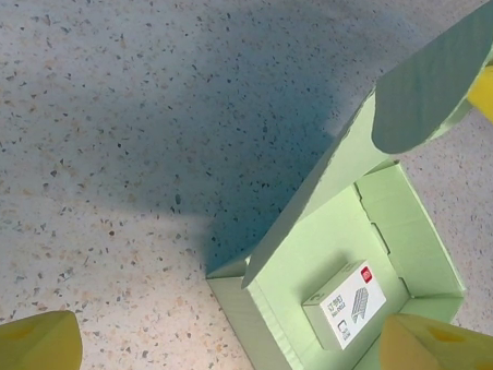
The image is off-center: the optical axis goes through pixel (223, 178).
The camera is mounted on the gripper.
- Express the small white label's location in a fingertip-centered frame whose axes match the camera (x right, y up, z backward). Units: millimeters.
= 77, -42, -165
